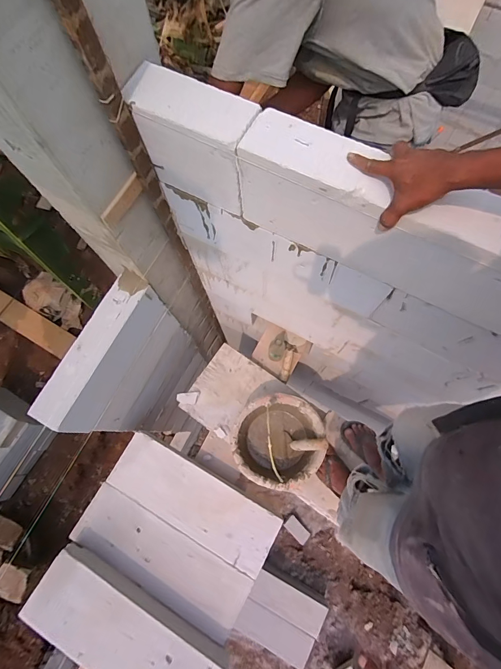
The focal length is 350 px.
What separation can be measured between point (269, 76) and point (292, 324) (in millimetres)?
760

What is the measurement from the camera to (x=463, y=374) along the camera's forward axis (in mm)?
937

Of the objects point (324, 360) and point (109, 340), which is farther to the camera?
point (324, 360)

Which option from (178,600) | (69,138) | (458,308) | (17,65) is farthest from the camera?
(178,600)

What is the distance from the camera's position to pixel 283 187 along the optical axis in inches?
23.98

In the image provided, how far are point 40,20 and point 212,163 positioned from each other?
0.299 meters

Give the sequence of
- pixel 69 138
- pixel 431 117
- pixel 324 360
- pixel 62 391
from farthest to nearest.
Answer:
pixel 324 360 → pixel 62 391 → pixel 431 117 → pixel 69 138

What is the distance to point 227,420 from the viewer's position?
134.9 centimetres

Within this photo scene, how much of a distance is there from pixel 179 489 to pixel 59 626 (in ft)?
1.638

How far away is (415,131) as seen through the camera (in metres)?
0.826

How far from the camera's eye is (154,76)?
63.5 cm

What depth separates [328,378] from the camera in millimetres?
1740

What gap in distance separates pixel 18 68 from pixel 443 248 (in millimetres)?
667

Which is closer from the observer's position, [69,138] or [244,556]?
[69,138]

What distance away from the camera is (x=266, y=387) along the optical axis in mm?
1376

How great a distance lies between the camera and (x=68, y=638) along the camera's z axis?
1.041 metres

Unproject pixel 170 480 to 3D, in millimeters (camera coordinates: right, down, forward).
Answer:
(-287, 522, 1241)

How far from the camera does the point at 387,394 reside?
4.801 feet

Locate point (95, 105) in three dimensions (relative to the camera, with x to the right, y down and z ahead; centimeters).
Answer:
(-26.7, -39.4, 59.7)

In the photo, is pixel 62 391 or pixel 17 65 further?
pixel 62 391

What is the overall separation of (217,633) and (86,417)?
2.695 ft

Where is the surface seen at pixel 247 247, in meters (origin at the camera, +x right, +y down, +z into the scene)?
(-0.007, -0.224, 0.893)

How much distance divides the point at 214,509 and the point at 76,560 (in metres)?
0.454
